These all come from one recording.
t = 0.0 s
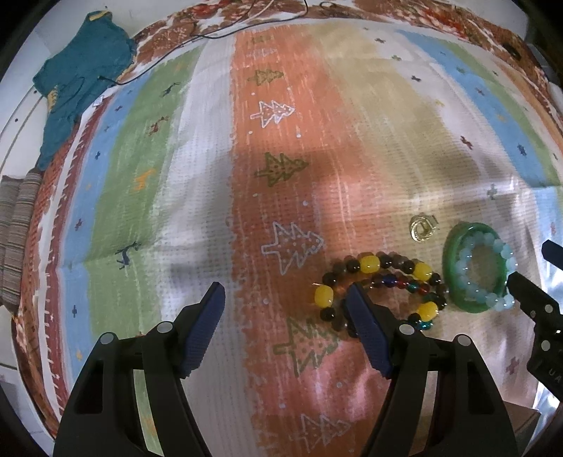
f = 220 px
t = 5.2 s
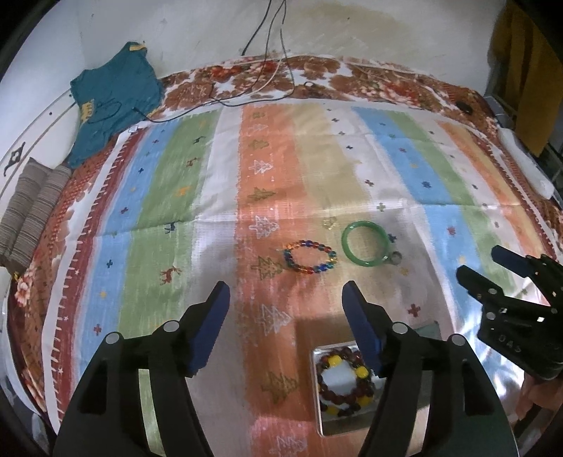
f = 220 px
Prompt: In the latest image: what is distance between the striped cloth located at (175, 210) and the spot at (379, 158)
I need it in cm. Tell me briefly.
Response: It comes to 40.5 cm.

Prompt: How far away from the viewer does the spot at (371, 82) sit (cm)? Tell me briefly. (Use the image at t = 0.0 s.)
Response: Around 18.7 cm.

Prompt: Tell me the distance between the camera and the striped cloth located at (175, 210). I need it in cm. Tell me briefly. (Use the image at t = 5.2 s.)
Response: Estimated at 32.7 cm.

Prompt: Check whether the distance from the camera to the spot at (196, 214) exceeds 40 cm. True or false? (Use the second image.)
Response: False

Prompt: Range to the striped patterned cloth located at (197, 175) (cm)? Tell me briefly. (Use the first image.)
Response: About 17.2 cm.

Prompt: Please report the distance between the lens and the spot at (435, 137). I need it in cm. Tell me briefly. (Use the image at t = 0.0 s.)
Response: About 15.4 cm from the camera.

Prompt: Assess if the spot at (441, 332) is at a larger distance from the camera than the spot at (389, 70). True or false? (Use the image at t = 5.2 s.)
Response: False

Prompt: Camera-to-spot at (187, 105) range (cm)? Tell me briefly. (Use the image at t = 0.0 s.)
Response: Looks like 20.8 cm.

